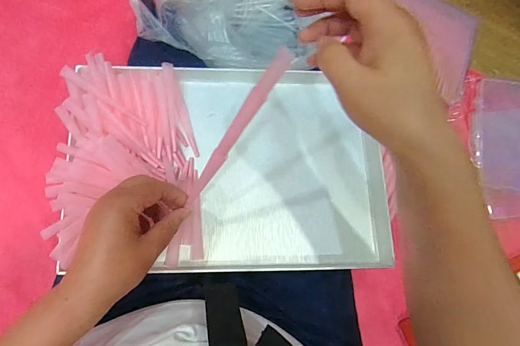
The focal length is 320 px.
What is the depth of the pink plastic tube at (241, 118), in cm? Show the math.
Opposite edges: (289, 50), (187, 202)
Physical span ≈ 14.3 cm
Span in the image = √((289 - 187)² + (202 - 50)²) = 183 px
Depth = focal length × physical span / span in the image = 320 × 14.3 / 183 = 25.0 cm
